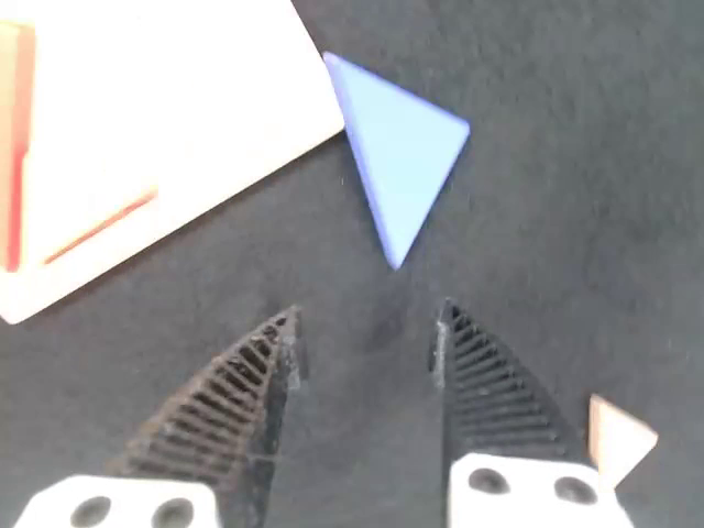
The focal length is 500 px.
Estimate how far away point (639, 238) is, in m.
0.18
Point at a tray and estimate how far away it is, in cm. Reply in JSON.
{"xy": [221, 144], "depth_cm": 15.0}
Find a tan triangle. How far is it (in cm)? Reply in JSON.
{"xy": [622, 435], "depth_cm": 20.2}
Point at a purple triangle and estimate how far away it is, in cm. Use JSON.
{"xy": [398, 165], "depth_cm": 15.4}
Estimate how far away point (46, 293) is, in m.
0.16
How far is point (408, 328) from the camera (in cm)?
18.0
